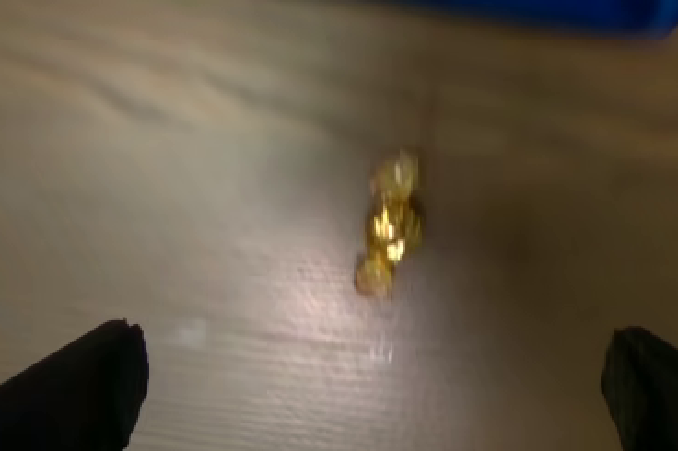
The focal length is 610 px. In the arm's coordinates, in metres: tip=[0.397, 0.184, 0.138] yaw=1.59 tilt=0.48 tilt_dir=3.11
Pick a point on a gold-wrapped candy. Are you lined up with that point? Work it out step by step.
Gold-wrapped candy: pixel (391, 227)
Spot straight below the gripper: (377, 209)
Error right in the image ≈ 0.006 m
Error up in the image ≈ -0.007 m
Image right, in the arm's axes = (cos(yaw), sin(yaw)) = (cos(1.59), sin(1.59)) = (-0.019, 1.000)
Image up, in the arm's axes = (-sin(yaw), cos(yaw)) = (-1.000, -0.019)
Move = error right * image right + error up * image up = 0.006 * (-0.019, 1.000) + (-0.007) * (-1.000, -0.019) = (0.007, 0.006) m
Goal = tip + move = (0.397, 0.184) + (0.007, 0.006) = (0.404, 0.190) m
Length of the move = sqrt(0.007^2 + 0.006^2) = 0.009 m
Lined up (within 0.02 m)? 0.009 < 0.02, so yes
